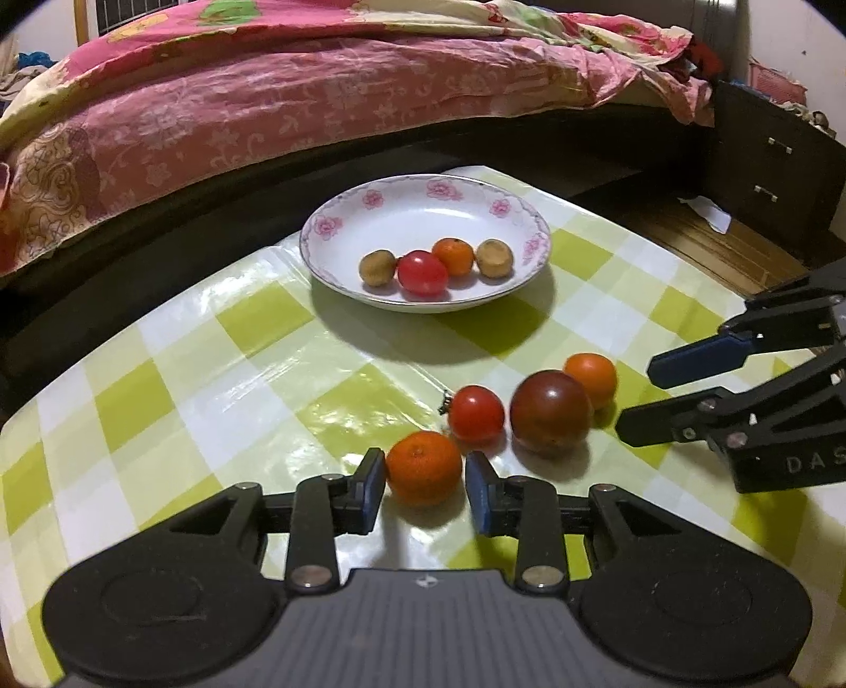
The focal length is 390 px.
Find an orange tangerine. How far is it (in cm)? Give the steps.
Position in the image: (453, 255)
Edges: (443, 238), (469, 273)
Apparent span = sqrt((469 - 443)^2 + (273 - 238)^2) = 44 px
True span ≈ 3.1 cm
Depth = focal length * true span / apparent span = 390 * 3.1 / 44 = 27.5 cm
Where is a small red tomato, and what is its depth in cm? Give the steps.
Position in the image: (476, 414)
Edges: (447, 416), (505, 419)
Apparent span = sqrt((505 - 447)^2 + (419 - 416)^2) = 58 px
True span ≈ 2.9 cm
Depth = focal length * true span / apparent span = 390 * 2.9 / 58 = 19.5 cm
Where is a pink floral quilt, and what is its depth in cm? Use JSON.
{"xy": [316, 106], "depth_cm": 28.3}
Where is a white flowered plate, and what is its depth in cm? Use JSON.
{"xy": [423, 204], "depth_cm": 33.4}
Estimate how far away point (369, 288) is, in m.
0.267
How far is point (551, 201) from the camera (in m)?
0.365
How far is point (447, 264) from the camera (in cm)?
26.4
